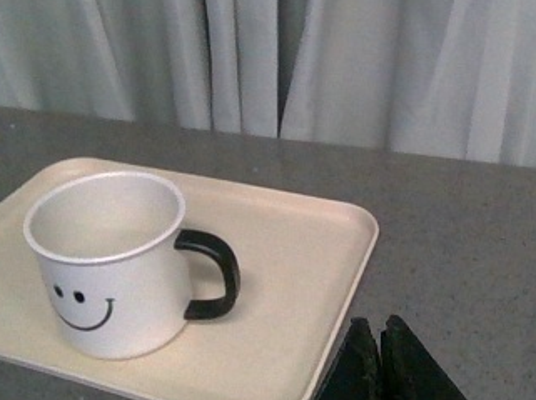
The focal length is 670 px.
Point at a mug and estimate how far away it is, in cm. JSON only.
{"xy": [107, 239], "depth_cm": 44.7}
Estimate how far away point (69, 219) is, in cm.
42.1
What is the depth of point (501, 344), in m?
0.425
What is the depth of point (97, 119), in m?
0.710
